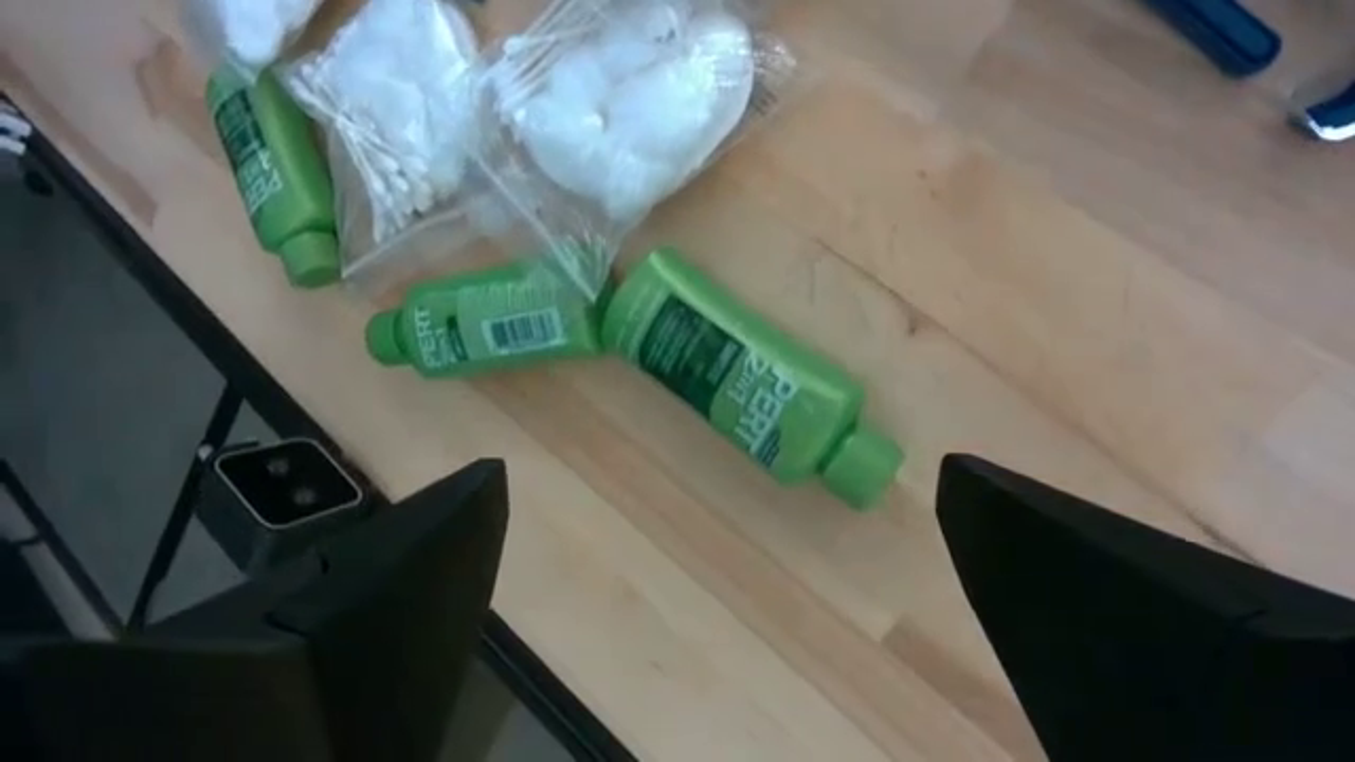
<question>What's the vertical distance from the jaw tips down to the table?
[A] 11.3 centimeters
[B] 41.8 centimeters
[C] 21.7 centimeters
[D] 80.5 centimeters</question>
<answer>[A]</answer>
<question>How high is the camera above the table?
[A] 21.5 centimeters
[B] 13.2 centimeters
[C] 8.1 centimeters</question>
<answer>[A]</answer>
